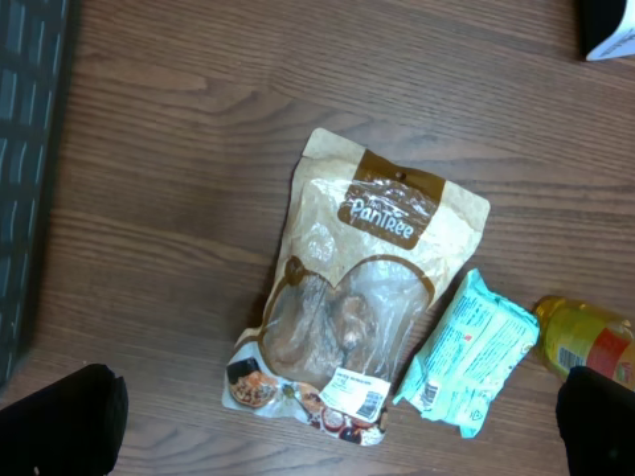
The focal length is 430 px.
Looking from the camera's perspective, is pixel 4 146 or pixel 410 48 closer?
pixel 4 146

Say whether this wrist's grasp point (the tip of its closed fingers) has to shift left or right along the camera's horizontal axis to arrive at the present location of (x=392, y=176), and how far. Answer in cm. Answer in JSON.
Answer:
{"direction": "right", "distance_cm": 5.7}

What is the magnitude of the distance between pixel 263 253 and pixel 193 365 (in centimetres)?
11.1

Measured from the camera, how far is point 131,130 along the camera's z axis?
335 millimetres

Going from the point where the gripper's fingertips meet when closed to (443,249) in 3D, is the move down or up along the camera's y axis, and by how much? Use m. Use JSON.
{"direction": "up", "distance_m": 0.025}

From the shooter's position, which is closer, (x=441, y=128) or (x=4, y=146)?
(x=4, y=146)

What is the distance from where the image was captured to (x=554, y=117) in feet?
1.144

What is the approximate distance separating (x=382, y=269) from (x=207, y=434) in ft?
0.671

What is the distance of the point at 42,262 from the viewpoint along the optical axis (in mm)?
342

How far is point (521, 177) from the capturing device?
35.3 centimetres

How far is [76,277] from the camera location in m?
0.345

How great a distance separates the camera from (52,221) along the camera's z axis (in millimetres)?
339

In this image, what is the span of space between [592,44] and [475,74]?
9.2 centimetres

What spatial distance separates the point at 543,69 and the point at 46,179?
1.282 feet

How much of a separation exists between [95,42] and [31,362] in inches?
10.18

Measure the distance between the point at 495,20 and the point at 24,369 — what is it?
47.3 cm

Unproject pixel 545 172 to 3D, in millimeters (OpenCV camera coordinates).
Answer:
(191, -55, 353)

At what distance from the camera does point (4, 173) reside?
0.815 feet

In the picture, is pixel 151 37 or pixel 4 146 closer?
pixel 4 146

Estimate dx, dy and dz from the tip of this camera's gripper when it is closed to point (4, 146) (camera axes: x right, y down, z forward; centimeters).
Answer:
(-17.7, -8.6, 14.8)

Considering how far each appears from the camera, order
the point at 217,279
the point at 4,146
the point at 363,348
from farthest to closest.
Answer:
the point at 217,279 > the point at 363,348 > the point at 4,146

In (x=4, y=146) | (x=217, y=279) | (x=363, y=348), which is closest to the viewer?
(x=4, y=146)

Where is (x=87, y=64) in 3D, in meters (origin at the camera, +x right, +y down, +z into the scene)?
(-0.174, -0.132, 0.329)

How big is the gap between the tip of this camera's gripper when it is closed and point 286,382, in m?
0.250

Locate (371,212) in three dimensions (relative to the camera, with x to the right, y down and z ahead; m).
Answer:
(0.042, -0.020, 0.332)

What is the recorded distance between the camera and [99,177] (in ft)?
1.107

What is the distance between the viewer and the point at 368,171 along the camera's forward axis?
32.9 cm
